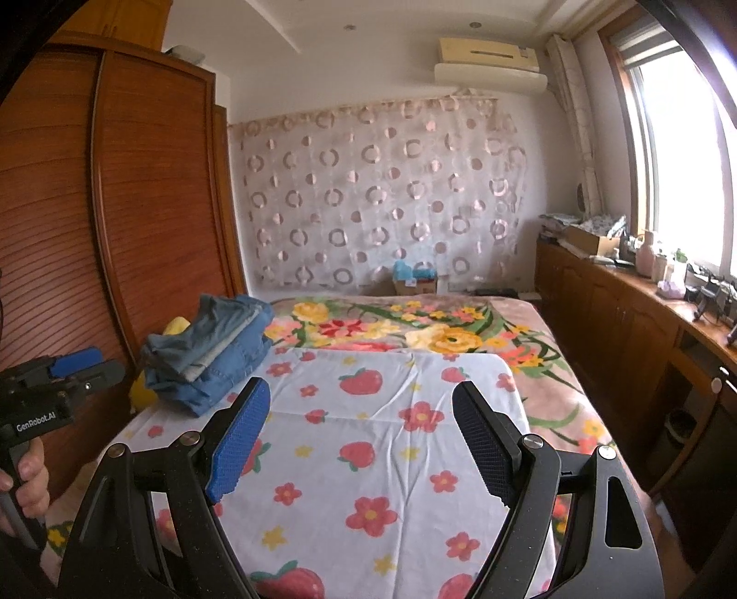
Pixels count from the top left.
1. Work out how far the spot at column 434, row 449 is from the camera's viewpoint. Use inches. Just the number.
13.4
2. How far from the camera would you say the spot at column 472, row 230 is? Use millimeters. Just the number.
1965
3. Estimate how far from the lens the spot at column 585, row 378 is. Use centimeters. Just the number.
116.9
